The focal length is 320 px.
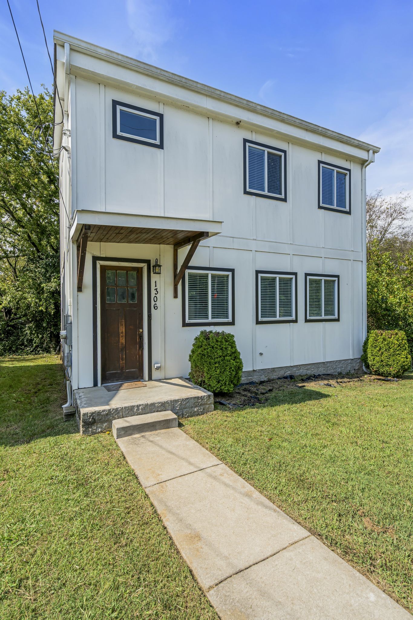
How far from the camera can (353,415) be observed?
5270 millimetres

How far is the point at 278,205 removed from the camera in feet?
25.3

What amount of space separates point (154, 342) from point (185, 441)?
2.48 metres

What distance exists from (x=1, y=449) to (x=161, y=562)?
2822 mm

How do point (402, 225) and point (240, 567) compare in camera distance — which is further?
point (402, 225)

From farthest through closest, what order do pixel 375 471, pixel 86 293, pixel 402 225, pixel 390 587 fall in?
1. pixel 402 225
2. pixel 86 293
3. pixel 375 471
4. pixel 390 587

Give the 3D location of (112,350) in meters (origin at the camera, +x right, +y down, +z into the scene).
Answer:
(-1.75, 0.76, 5.96)

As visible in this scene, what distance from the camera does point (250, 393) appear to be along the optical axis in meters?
6.51

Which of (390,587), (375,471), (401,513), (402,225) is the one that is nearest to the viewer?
(390,587)

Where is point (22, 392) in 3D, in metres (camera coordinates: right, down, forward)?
(-3.86, 1.73, 6.70)

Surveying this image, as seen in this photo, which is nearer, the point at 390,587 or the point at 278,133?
the point at 390,587

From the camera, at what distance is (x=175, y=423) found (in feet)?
15.0

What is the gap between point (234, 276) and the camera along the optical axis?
7.11 metres

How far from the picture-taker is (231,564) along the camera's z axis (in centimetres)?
214

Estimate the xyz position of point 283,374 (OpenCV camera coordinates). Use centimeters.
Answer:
(189, 158, 784)

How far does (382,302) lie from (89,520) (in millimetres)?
9917

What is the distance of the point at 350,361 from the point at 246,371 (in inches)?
142

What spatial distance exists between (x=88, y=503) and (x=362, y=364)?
27.6ft

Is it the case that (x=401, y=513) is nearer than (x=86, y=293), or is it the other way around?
(x=401, y=513)

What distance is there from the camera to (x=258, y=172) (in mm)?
7461

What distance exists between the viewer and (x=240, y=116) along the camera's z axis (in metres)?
6.89

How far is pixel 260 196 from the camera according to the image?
7.43m

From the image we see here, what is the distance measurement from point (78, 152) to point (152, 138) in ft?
4.70
